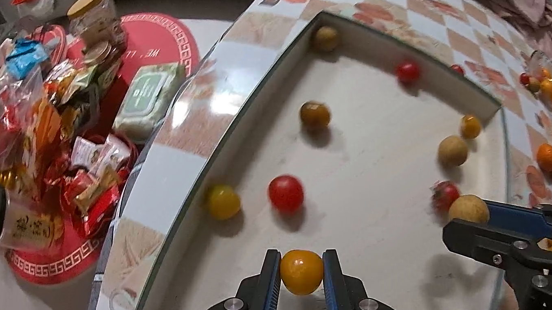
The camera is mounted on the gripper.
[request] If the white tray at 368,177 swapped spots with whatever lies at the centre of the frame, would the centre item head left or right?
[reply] Right
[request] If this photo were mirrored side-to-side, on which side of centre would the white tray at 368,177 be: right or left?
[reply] Left
